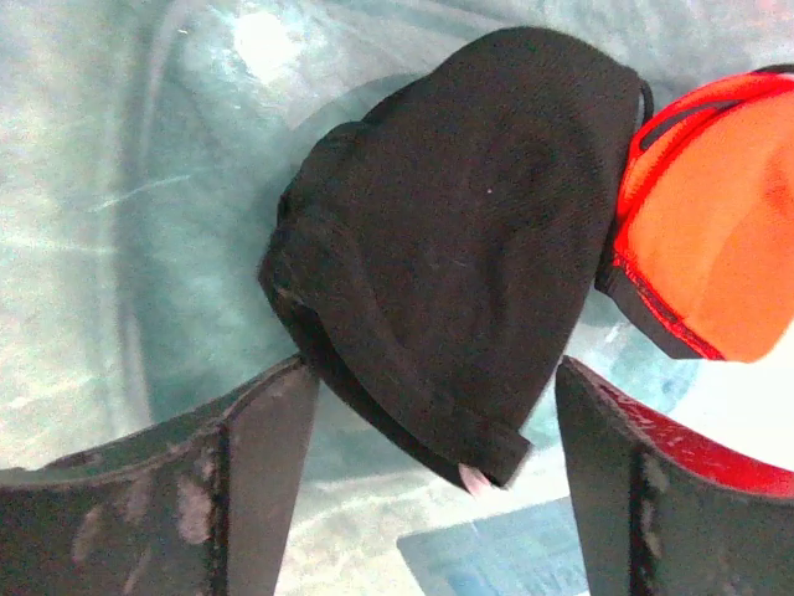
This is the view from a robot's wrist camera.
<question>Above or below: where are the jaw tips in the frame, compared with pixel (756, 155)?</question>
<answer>below</answer>
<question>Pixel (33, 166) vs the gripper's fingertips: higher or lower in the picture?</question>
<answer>higher</answer>
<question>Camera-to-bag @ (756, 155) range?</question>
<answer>223 millimeters</answer>
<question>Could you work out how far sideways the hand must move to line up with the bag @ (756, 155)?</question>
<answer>130 millimeters right</answer>
